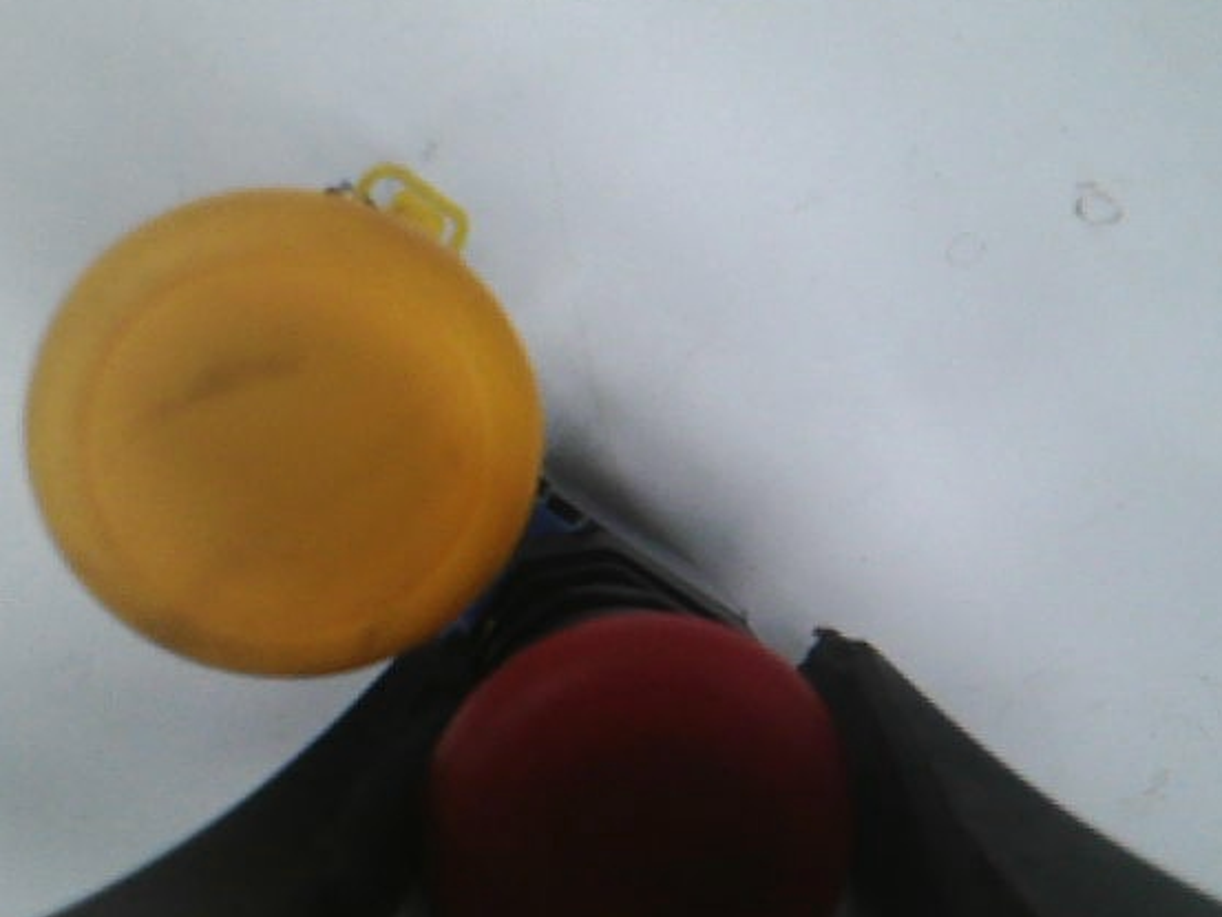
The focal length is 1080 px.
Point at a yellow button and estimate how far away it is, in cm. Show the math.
Location: (283, 427)
Edge pixels: (48, 532), (516, 332)
Size in the image = √((516 − 48)² + (532 − 332)²) = 509 px
Actual size ≈ 3.8 cm
Depth = focal length × actual size ÷ size in the image = 1080 × 3.8 ÷ 509 = 8.1 cm
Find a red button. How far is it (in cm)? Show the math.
Location: (639, 820)
Edge pixels: (432, 828), (847, 828)
Size in the image = 847 − 432 = 415 px
Actual size ≈ 3.8 cm
Depth = focal length × actual size ÷ size in the image = 1080 × 3.8 ÷ 415 = 9.9 cm
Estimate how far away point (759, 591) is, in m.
0.177
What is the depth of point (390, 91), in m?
0.149
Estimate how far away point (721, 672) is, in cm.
9.8
